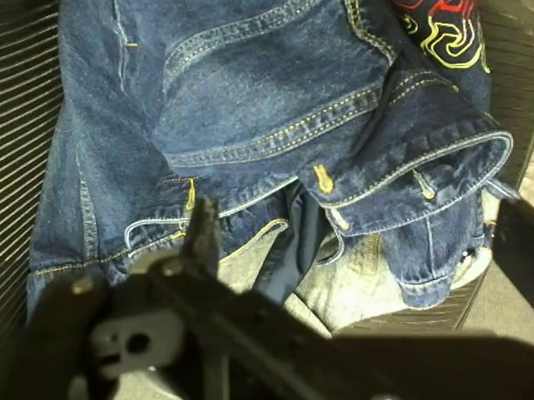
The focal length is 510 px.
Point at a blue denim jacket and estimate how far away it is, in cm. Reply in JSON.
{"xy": [270, 42], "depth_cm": 27.8}
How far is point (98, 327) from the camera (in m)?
0.100
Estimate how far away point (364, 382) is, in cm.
7.4
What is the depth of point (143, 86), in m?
0.383
